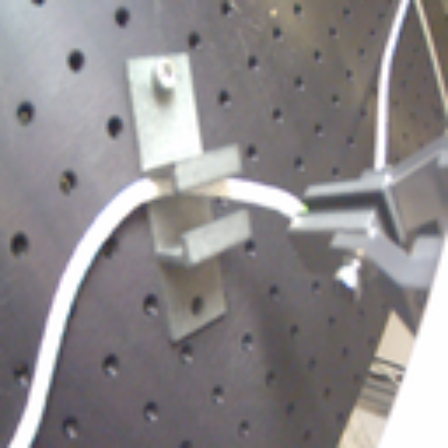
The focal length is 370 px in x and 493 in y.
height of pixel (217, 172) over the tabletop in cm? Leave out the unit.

2.9

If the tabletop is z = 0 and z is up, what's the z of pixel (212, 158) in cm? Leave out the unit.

2.8

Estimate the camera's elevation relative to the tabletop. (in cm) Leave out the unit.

13.3

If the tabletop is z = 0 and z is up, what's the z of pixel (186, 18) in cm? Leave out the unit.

0.0

